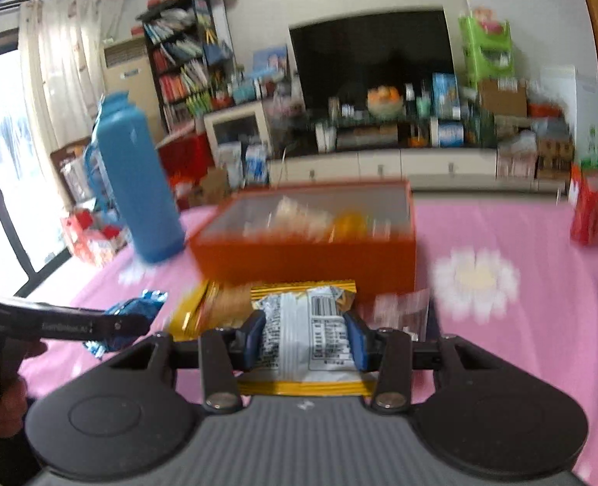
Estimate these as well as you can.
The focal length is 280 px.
[request] Looking at this photo, what's the depth of the yellow-and-white snack packet at pixel 307,330?
[reply] Roughly 118 millimeters.
[request] Determine the additional camera distance of the point at 223,52 over the point at 221,282.
[reply] By about 1453 millimeters.
[request] Need depth of the point at 183,51 from the camera.
[reply] The point at 183,51 sits about 1775 millimeters away.
[request] I want to know how far the point at 448,75 is from the camera.
[reply] Its depth is about 1336 millimeters.
[request] I'd like the distance from the camera to the point at 298,363.
[reply] Its depth is about 107 millimeters.
[request] Where along the depth axis is the point at 157,48, counting from the camera?
[reply] The point at 157,48 sits about 1817 millimeters away.
